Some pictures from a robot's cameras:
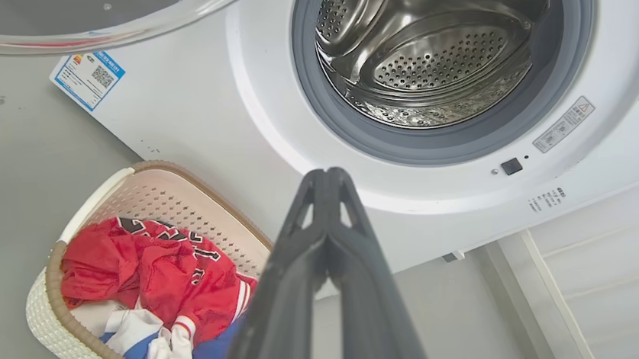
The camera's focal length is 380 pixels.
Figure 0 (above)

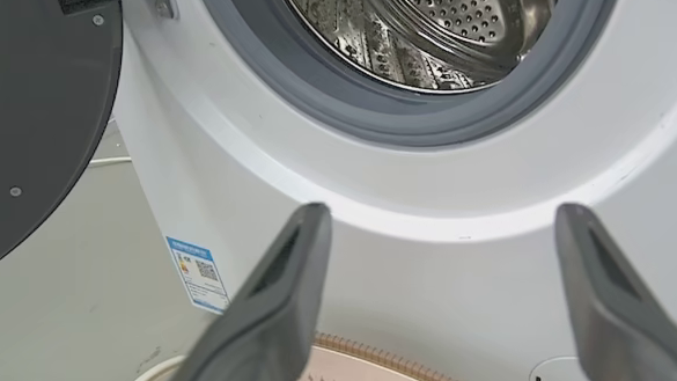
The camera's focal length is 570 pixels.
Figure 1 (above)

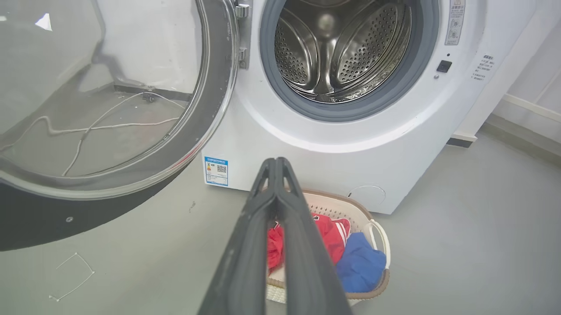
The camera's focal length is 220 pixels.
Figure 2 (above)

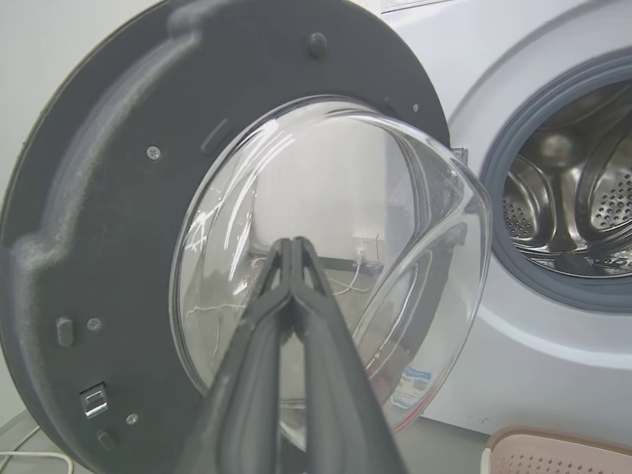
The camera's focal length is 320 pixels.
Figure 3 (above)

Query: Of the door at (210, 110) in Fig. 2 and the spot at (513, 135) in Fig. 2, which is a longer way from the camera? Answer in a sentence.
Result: Ranking the door at (210, 110) in Fig. 2 and the spot at (513, 135) in Fig. 2 by depth, the farther comes out as the spot at (513, 135) in Fig. 2.
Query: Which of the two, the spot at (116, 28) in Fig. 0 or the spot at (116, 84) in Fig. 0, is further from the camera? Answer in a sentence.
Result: In terms of distance to the camera, between the spot at (116, 28) in Fig. 0 and the spot at (116, 84) in Fig. 0 the larger belongs to the spot at (116, 84) in Fig. 0.
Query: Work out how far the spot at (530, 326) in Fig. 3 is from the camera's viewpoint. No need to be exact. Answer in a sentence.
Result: The camera sees the spot at (530, 326) in Fig. 3 at a depth of 52 centimetres.
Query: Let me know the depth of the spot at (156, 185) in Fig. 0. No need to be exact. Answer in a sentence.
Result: The spot at (156, 185) in Fig. 0 has a depth from the camera of 52 centimetres.
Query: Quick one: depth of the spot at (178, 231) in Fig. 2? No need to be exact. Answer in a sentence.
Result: Looking through the camera, the spot at (178, 231) in Fig. 2 is about 59 centimetres away.
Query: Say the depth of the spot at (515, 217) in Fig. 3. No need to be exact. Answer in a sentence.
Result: Relative to the camera, the spot at (515, 217) in Fig. 3 sits at a depth of 82 centimetres.
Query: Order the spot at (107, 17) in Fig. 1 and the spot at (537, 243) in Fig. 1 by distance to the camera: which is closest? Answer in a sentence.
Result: Of the spot at (107, 17) in Fig. 1 and the spot at (537, 243) in Fig. 1, the camera is closer to the spot at (537, 243) in Fig. 1.
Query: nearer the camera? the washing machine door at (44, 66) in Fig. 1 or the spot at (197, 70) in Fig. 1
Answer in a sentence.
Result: Looking at the washing machine door at (44, 66) in Fig. 1 and the spot at (197, 70) in Fig. 1, the camera sits closer to the washing machine door at (44, 66) in Fig. 1.
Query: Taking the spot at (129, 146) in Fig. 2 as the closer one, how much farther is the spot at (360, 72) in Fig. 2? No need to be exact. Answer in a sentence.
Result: Along the optical axis, the spot at (360, 72) in Fig. 2 lies beyond the spot at (129, 146) in Fig. 2 by 52 centimetres.
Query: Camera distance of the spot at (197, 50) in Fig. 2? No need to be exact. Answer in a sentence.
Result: The camera is separated from the spot at (197, 50) in Fig. 2 by 32 centimetres.
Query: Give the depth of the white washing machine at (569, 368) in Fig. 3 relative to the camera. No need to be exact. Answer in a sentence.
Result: The camera sees the white washing machine at (569, 368) in Fig. 3 at a depth of 51 centimetres.
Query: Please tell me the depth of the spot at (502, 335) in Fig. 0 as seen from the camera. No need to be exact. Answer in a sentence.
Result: Relative to the camera, the spot at (502, 335) in Fig. 0 sits at a depth of 155 centimetres.
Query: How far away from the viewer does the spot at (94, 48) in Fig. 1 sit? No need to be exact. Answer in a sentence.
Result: The spot at (94, 48) in Fig. 1 sits 49 centimetres from the camera.
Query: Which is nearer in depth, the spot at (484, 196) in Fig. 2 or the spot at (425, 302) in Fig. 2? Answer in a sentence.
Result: Measured from the camera, the closer of the spot at (484, 196) in Fig. 2 and the spot at (425, 302) in Fig. 2 is the spot at (425, 302) in Fig. 2.
